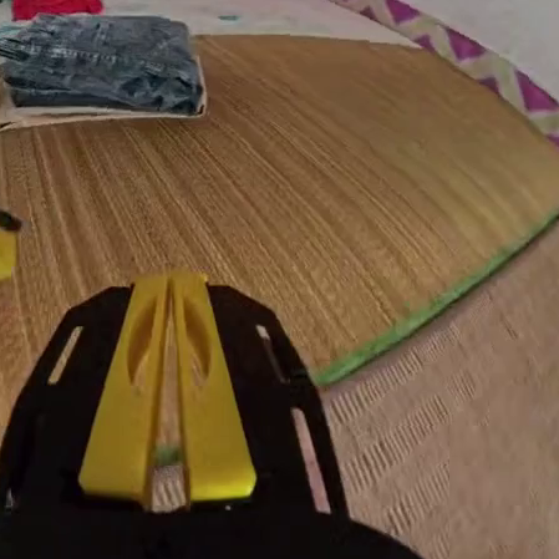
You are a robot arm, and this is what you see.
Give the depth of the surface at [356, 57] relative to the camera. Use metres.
1.539 metres
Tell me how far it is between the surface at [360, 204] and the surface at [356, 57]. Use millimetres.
1155 millimetres
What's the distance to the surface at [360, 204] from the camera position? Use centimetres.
81.2 centimetres
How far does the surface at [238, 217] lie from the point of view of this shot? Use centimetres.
68.4 centimetres
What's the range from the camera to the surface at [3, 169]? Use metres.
0.596 metres
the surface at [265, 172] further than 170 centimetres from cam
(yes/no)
No
